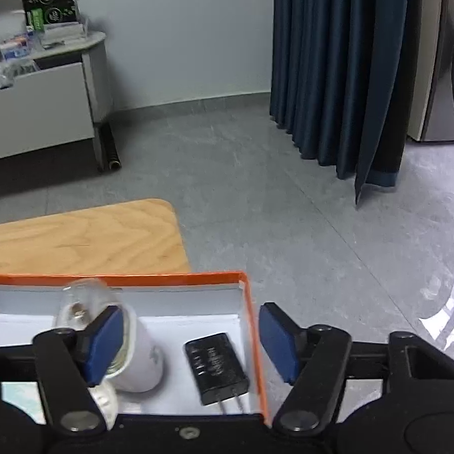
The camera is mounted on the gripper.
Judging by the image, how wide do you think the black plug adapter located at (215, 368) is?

3.3 cm.

